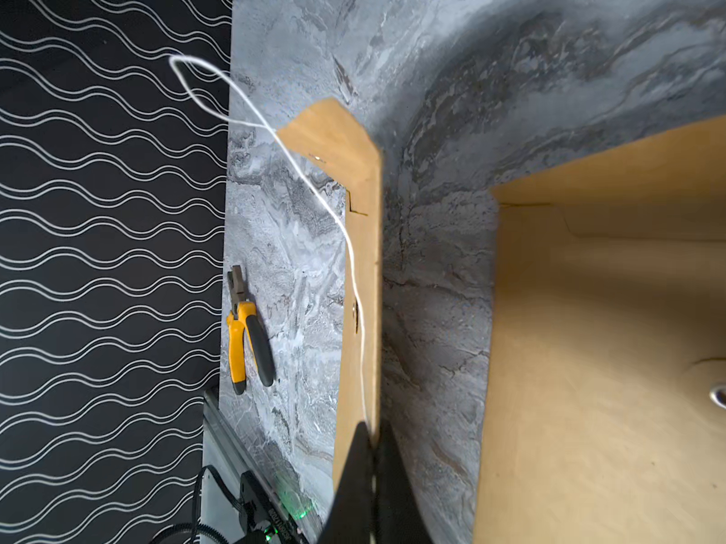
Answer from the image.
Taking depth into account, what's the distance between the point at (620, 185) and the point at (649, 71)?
43 mm
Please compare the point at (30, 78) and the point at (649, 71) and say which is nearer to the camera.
the point at (649, 71)
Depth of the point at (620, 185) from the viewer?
116 mm
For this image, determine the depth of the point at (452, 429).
185 mm
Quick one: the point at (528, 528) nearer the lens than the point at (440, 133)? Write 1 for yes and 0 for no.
1
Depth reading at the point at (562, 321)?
136 mm
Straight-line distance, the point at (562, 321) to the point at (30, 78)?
612 mm
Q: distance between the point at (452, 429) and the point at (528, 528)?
54 mm
